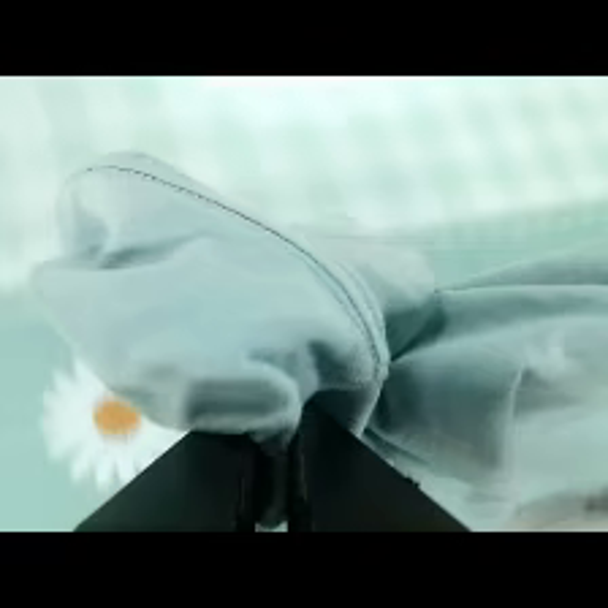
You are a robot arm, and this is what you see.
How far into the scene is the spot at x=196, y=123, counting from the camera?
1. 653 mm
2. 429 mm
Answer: 1
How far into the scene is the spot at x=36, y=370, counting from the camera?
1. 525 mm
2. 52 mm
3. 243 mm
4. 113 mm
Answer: 1
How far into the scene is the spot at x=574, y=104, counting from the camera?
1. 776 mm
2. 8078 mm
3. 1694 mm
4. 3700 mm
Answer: 1
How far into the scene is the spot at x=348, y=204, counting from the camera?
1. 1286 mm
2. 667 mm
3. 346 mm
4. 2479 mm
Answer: 2
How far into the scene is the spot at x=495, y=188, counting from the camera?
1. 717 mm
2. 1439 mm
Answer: 1
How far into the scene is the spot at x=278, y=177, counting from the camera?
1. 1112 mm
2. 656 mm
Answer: 2
